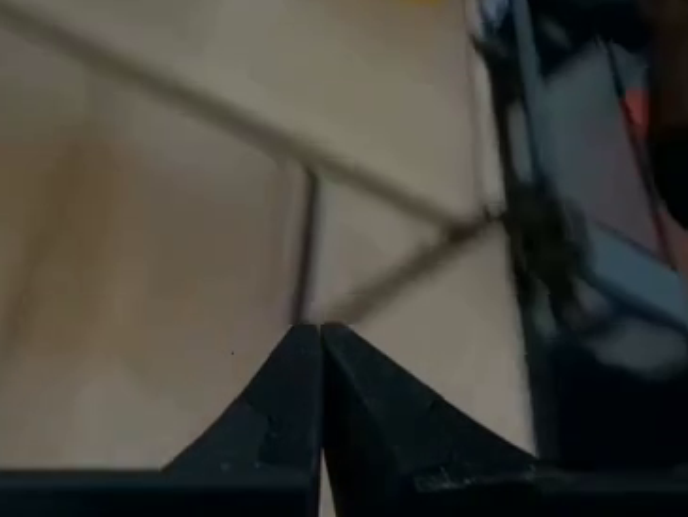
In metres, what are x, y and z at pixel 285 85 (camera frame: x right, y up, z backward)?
(-0.022, 0.064, -0.225)

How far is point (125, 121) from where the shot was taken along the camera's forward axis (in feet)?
1.151

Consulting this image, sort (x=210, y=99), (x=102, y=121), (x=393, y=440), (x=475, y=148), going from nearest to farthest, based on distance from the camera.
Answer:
(x=393, y=440), (x=210, y=99), (x=475, y=148), (x=102, y=121)

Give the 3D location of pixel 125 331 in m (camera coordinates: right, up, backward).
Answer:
(-0.110, -0.036, -0.295)

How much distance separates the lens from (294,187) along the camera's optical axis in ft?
1.332

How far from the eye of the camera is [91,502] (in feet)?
0.105

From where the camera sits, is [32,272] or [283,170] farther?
[283,170]

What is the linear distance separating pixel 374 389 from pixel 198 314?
25.9cm

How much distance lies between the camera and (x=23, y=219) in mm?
289

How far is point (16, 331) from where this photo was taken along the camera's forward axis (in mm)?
264

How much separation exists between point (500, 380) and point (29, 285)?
31.1 centimetres

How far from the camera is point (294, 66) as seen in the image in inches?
9.19

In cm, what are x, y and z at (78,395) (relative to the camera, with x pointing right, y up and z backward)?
(-12.2, -6.3, -26.8)

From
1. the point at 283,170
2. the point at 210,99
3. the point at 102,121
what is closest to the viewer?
the point at 210,99

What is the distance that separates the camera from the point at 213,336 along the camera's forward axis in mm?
322

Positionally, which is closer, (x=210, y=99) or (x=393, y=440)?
(x=393, y=440)

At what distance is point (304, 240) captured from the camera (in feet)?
1.282

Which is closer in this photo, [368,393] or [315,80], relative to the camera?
[368,393]

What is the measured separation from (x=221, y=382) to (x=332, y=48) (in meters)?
0.173

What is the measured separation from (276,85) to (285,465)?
185mm

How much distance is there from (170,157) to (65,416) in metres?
0.165

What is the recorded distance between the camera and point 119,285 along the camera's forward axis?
304 mm
